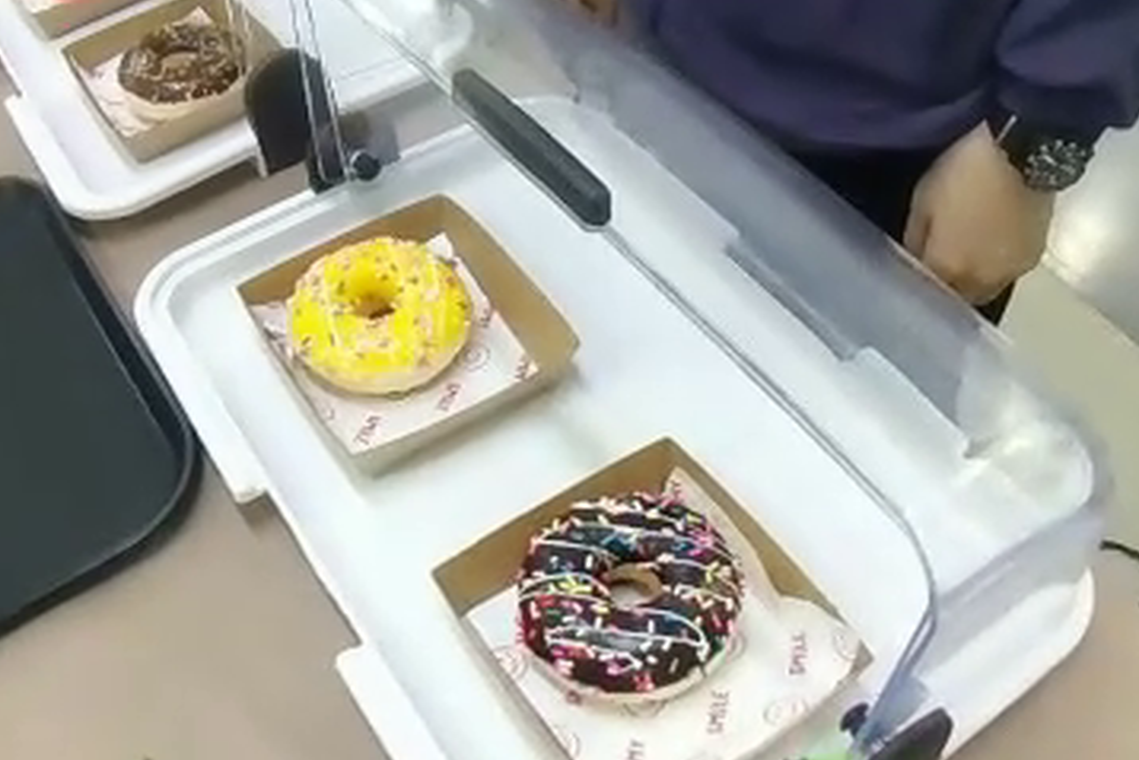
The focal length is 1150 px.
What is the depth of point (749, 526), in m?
0.481
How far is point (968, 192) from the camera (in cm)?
62.5
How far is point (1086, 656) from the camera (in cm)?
44.8
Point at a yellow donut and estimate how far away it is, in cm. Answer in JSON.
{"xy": [380, 313], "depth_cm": 60.4}
